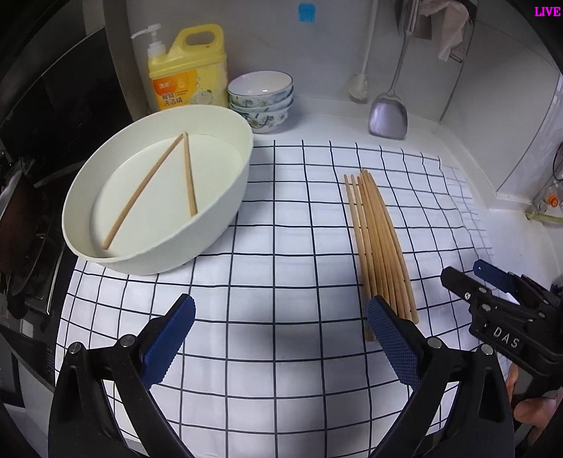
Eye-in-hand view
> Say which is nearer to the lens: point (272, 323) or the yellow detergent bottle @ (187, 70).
point (272, 323)
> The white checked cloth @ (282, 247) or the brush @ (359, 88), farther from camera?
the brush
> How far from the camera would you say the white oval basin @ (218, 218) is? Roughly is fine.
0.21 m
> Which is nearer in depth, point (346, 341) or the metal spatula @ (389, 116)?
point (346, 341)
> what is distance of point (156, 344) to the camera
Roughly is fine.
0.06 m
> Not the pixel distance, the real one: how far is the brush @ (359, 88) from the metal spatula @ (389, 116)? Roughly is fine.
0.09 m
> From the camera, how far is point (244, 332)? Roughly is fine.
0.20 m
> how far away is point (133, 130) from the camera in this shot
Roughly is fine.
0.28 m
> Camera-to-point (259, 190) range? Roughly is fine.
0.30 m
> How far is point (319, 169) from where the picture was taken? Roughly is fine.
0.32 m
